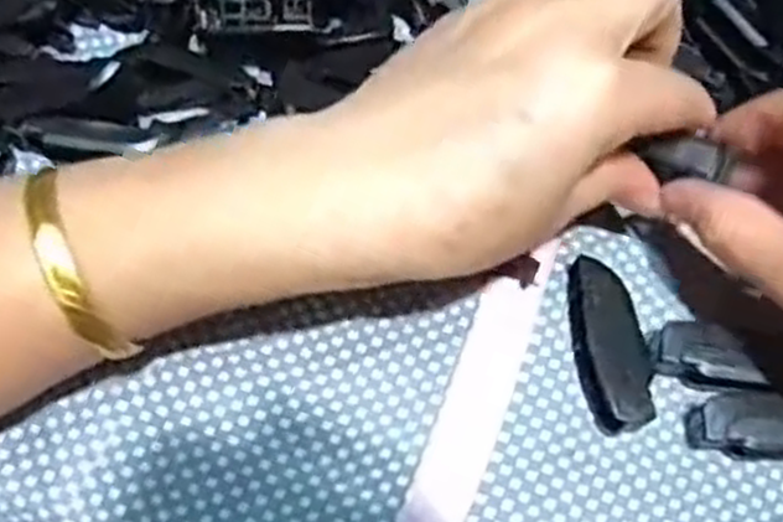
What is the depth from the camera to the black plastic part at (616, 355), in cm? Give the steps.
Edge pixels: (586, 256), (631, 432)
Physical span parallel to the image plane ≈ 5.7 cm
Apparent span = √((631 - 586)² + (432 - 256)²) = 182 px
Focal length ≈ 960 px
Depth = focal length × physical span / apparent span = 960 × 5.7 / 182 = 30.1 cm
